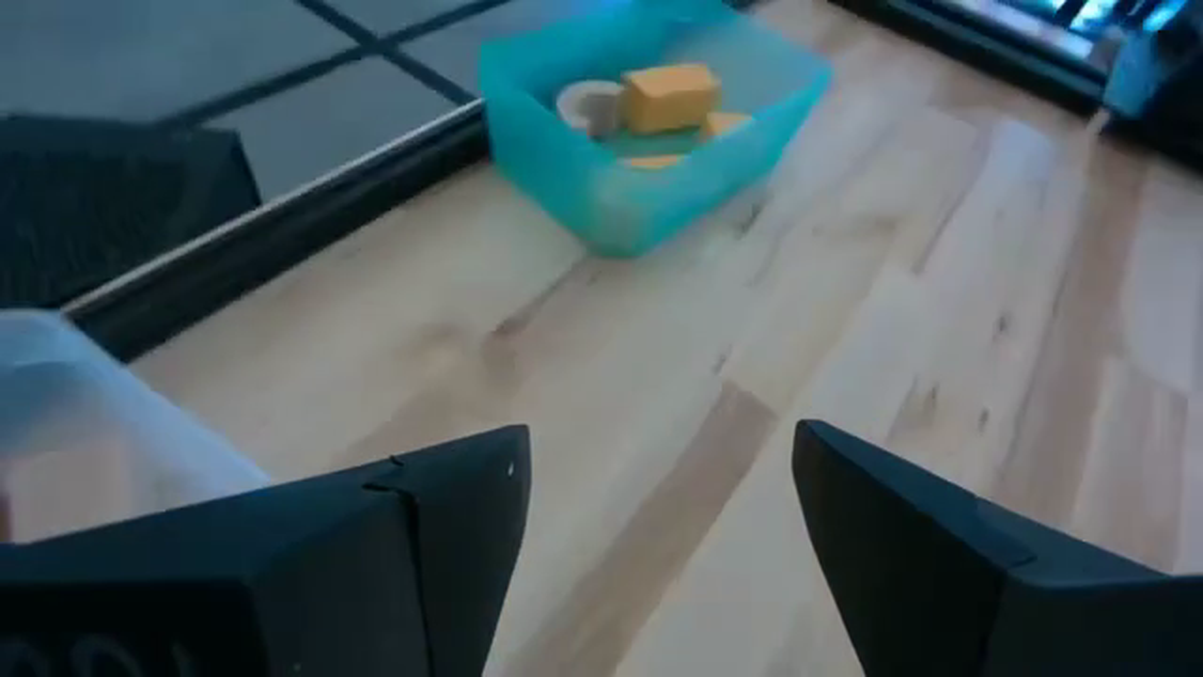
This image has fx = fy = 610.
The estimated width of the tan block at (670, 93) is 4.0 centimeters.
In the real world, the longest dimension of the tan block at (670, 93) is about 6.5 centimeters.
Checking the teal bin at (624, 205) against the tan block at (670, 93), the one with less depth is the teal bin.
